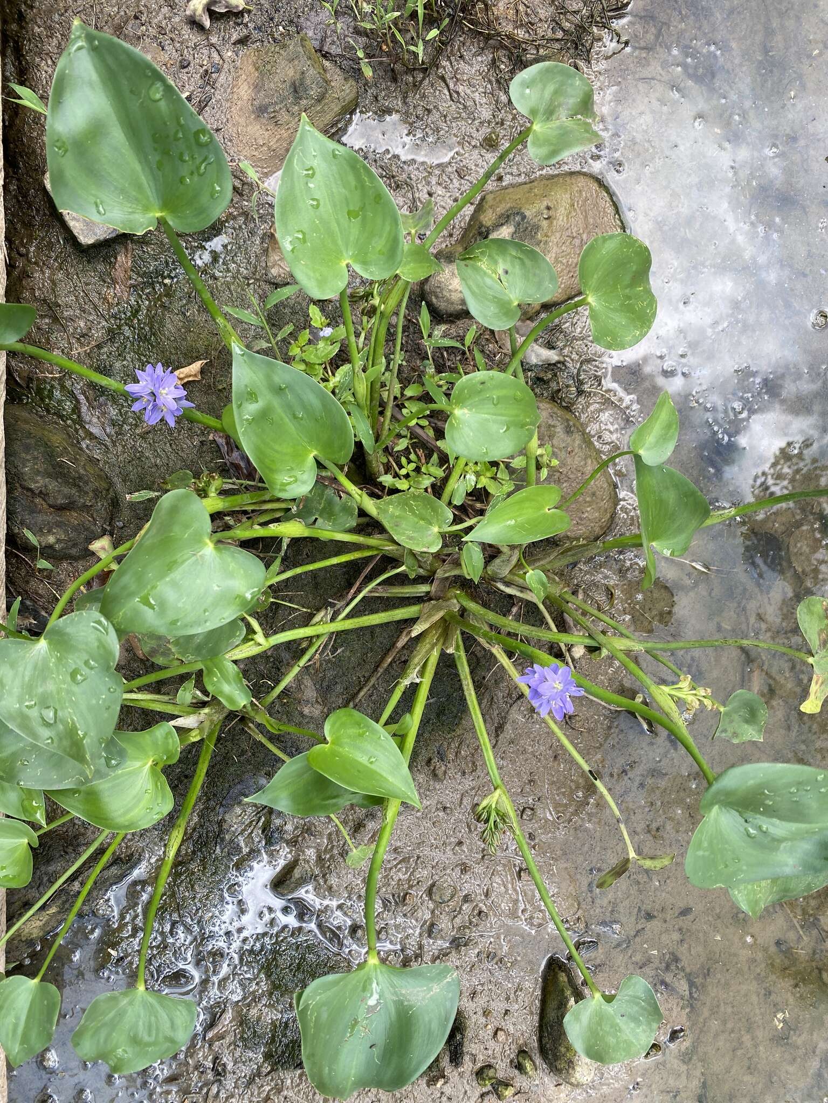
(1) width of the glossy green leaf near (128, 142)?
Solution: Roughly 8.2 cm
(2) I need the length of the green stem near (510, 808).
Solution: Roughly 17.7 cm
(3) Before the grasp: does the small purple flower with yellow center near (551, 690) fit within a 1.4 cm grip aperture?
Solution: No
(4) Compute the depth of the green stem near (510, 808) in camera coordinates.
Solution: Roughly 42.6 cm
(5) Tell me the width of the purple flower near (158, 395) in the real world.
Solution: Roughly 2.6 cm
